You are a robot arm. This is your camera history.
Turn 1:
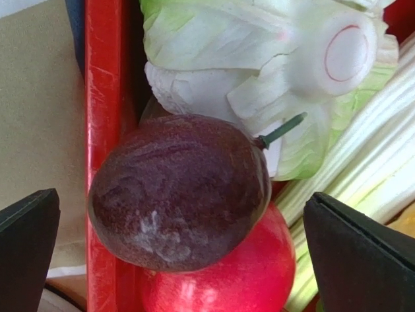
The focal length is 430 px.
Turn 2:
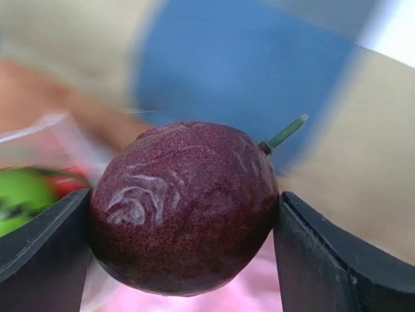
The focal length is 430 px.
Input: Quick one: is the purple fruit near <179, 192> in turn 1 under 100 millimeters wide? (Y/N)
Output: Y
